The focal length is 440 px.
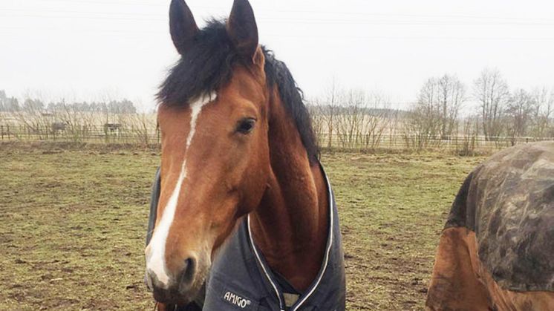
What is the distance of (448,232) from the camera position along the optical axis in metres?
2.07

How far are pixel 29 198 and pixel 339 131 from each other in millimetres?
15236

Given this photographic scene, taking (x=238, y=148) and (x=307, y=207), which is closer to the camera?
(x=238, y=148)

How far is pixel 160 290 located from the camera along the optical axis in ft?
4.21

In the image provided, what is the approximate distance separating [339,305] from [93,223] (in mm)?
6369

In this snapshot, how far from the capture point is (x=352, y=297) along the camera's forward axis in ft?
15.4

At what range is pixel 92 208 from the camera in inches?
344

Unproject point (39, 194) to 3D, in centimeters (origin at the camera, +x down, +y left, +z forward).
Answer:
(90, 551, 1014)

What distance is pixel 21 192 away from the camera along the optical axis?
406 inches

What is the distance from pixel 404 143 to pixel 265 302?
2099 centimetres

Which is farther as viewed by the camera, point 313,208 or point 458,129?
point 458,129

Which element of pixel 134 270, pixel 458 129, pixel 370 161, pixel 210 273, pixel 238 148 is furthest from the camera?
pixel 458 129

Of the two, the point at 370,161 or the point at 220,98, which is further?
the point at 370,161

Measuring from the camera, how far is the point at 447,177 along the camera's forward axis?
13.3 meters

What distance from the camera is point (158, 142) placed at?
21.9 metres

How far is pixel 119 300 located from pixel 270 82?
3611 millimetres

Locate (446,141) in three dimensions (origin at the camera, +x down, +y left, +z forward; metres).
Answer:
(-0.74, -8.89, 22.86)

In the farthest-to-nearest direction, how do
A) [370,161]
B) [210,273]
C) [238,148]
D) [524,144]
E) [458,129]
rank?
[458,129] → [370,161] → [210,273] → [524,144] → [238,148]

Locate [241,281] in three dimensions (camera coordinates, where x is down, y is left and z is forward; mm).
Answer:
(621, 174, 2146)

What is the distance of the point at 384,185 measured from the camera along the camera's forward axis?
38.3 ft

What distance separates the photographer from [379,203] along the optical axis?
9336 millimetres

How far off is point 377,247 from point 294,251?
453 centimetres

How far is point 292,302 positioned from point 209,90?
113cm
